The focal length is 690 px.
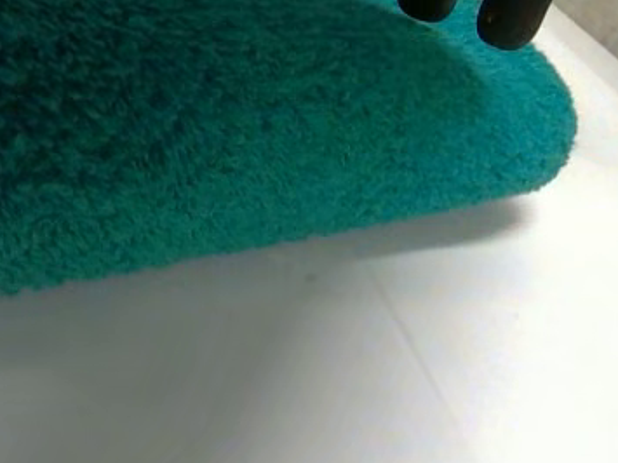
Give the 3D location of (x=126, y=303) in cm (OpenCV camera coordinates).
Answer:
(-3.3, 1.3, 12.1)

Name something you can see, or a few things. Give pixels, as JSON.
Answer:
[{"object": "towel", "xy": [173, 112]}]

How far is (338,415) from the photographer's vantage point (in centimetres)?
12.8

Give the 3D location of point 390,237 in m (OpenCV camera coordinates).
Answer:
(0.021, 0.001, 0.183)

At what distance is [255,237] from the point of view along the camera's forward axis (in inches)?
5.78

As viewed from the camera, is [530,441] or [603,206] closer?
[530,441]

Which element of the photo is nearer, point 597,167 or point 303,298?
point 303,298

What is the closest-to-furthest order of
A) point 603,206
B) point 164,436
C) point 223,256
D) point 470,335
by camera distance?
point 164,436 → point 223,256 → point 470,335 → point 603,206

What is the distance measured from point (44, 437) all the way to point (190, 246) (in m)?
0.048

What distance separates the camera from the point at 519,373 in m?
0.170

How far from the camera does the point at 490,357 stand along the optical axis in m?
0.168

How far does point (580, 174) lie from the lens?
31.0 centimetres

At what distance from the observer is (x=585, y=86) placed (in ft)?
1.552

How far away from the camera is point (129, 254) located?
12.5cm

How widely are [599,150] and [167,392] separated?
30.6 cm

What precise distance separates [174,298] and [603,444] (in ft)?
0.350

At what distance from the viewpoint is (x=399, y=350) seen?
15.1 centimetres

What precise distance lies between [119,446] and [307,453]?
1.29 inches
